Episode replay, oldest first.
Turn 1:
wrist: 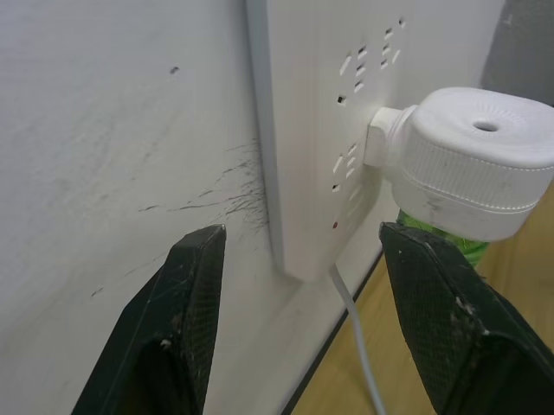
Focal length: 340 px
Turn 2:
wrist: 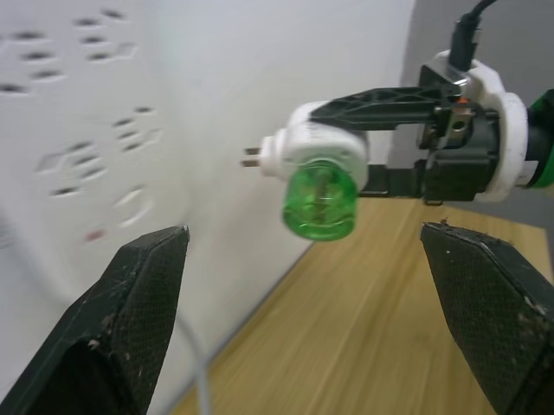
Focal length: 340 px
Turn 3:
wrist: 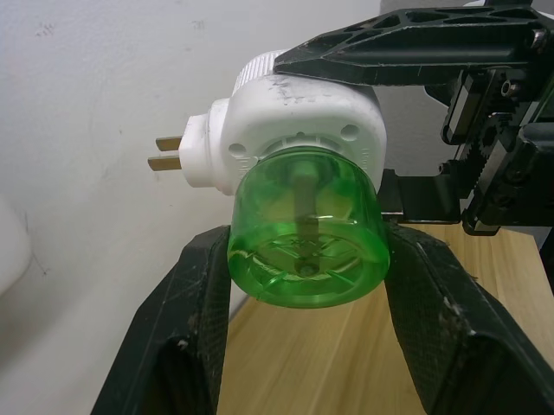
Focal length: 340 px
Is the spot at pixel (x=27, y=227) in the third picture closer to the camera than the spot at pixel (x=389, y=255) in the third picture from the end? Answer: no
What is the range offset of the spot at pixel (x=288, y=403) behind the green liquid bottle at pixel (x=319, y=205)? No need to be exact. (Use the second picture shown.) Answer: 0.12 m
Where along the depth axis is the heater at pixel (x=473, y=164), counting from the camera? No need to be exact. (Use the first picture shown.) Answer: 0.12 m
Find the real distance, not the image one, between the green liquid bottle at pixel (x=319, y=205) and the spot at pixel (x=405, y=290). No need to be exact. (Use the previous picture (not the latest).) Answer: 0.30 m
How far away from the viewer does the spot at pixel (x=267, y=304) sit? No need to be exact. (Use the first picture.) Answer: 0.19 m
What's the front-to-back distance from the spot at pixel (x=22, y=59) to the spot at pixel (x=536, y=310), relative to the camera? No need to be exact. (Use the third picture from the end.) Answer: 0.28 m
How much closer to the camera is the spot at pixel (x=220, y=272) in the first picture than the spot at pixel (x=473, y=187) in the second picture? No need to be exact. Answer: 0.10 m
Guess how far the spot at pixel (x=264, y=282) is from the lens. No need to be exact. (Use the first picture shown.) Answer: 0.18 m
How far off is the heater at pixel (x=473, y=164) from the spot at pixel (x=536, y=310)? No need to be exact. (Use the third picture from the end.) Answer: 0.33 m
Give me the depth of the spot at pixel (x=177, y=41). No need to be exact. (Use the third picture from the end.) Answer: 0.09 m
